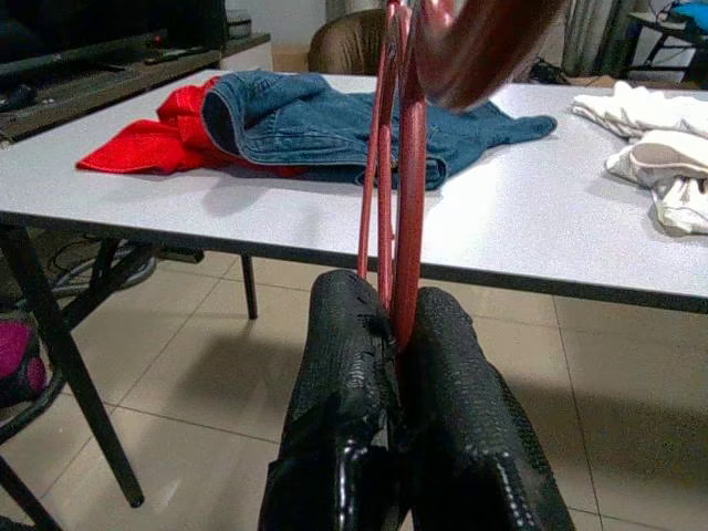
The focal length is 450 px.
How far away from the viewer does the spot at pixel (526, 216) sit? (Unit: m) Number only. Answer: 0.412
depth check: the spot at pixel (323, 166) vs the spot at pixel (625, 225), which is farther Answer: spot at pixel (323, 166)
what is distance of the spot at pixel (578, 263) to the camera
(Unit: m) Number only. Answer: 0.349
